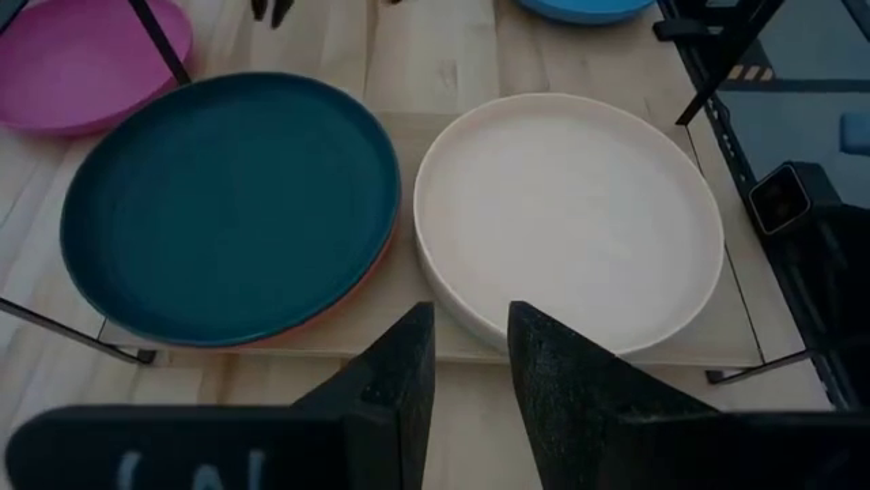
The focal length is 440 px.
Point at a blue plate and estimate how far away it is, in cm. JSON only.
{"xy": [231, 206], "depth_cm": 29.4}
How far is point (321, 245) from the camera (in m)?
0.283
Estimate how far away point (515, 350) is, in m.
0.096
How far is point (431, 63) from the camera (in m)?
0.443
